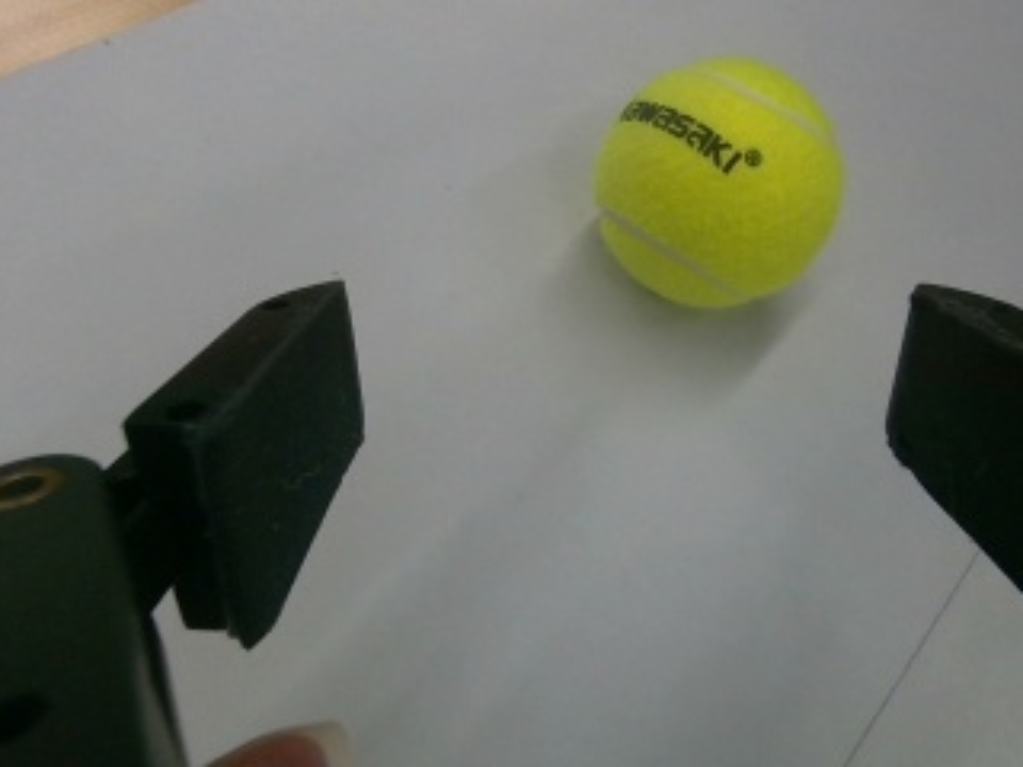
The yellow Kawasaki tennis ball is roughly 6.2 centimetres across.
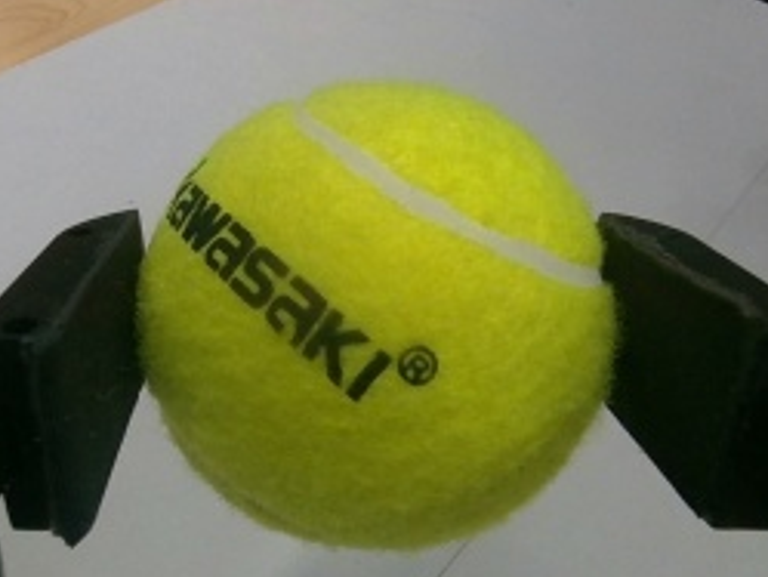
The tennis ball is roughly 6.7 centimetres across.
